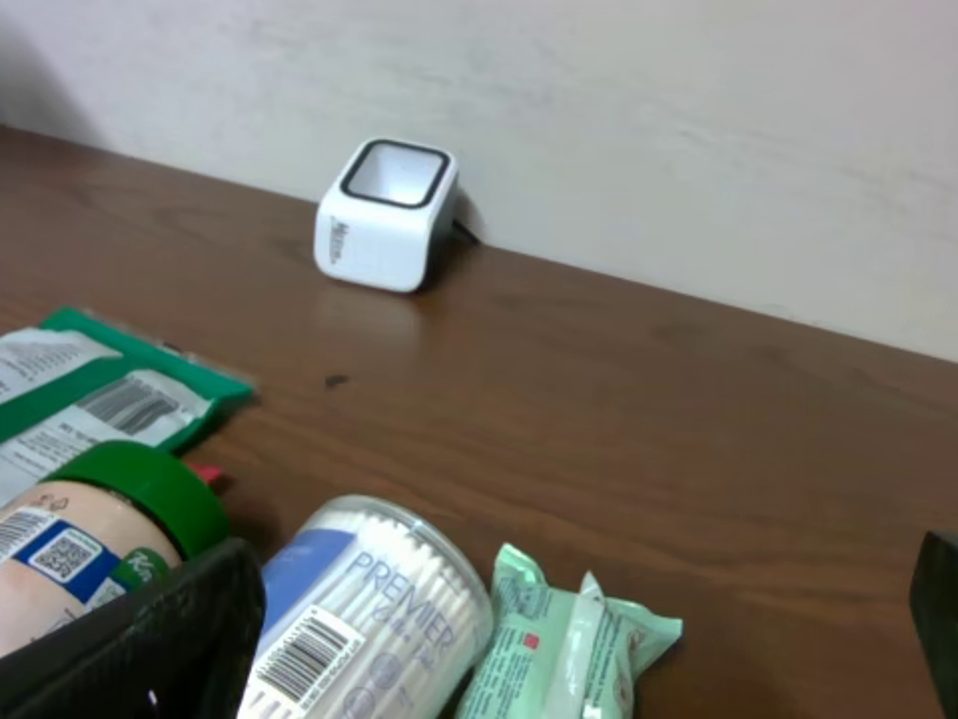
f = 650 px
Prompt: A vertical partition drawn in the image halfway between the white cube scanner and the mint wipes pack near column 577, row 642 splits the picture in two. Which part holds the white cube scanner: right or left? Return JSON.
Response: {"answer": "left"}

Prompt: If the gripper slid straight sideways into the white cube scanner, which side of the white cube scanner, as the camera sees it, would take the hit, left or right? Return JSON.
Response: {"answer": "right"}

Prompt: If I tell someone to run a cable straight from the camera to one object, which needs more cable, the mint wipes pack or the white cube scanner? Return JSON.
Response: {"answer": "the white cube scanner"}

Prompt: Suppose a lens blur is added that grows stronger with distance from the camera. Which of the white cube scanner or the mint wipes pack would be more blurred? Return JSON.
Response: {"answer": "the white cube scanner"}

